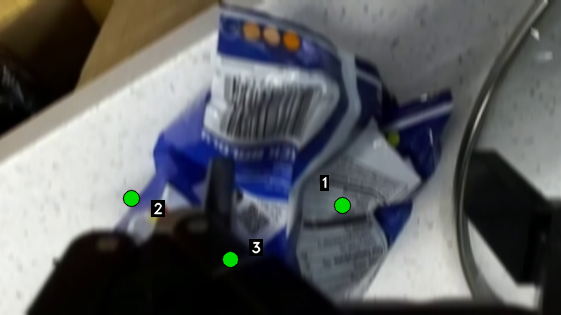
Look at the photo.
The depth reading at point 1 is 8.1in.
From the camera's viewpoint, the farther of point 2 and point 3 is point 2.
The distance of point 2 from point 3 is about 5.3in.
